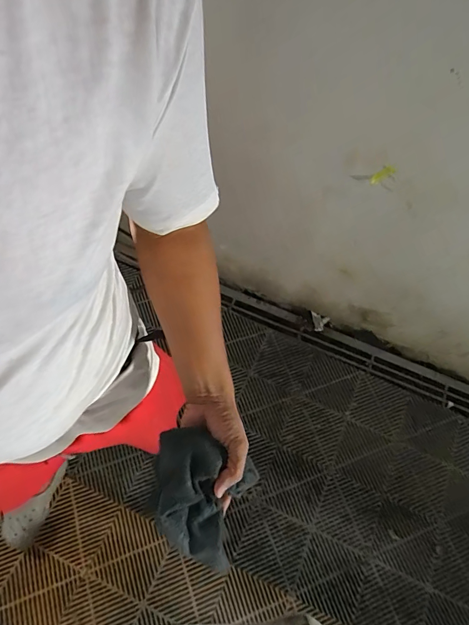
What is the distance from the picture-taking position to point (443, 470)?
1.368 metres

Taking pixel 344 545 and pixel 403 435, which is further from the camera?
pixel 403 435

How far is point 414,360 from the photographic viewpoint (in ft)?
4.965

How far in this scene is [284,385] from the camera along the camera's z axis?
4.777 feet

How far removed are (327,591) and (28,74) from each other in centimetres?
144.1

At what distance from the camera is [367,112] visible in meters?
0.743

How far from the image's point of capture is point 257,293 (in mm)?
1592

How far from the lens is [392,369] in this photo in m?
1.513

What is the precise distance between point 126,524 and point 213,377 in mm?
1008

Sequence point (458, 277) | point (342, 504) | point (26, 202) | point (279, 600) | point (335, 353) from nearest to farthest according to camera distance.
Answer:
point (26, 202)
point (458, 277)
point (279, 600)
point (342, 504)
point (335, 353)

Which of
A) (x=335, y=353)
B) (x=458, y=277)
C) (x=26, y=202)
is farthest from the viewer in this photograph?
(x=335, y=353)

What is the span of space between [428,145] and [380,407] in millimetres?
909

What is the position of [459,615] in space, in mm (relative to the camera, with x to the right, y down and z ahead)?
(697, 941, 1180)

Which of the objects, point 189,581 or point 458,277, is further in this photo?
point 189,581

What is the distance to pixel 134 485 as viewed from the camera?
127.2cm

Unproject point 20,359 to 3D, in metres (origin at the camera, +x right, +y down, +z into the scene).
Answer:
(-0.167, 0.037, 0.296)

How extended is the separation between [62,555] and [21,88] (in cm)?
136.7

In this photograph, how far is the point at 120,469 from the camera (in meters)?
1.291

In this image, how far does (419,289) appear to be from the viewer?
113.8cm

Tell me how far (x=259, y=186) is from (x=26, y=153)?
36.95 inches

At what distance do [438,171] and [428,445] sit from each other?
96.8 centimetres

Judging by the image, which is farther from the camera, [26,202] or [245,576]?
[245,576]

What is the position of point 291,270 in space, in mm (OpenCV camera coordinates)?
(173, -129, 1155)
